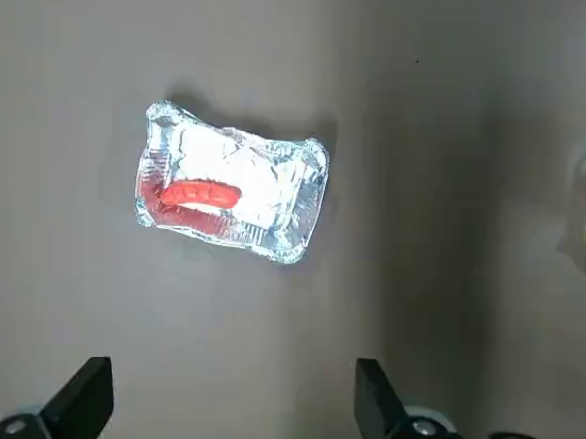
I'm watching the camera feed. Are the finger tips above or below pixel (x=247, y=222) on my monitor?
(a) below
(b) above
(a)
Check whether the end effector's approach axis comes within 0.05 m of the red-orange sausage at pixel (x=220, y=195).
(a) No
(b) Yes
(a)
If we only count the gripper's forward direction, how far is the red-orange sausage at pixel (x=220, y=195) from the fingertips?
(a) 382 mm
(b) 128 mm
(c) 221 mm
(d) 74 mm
(a)
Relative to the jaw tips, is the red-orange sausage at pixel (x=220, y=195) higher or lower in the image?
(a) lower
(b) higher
(b)
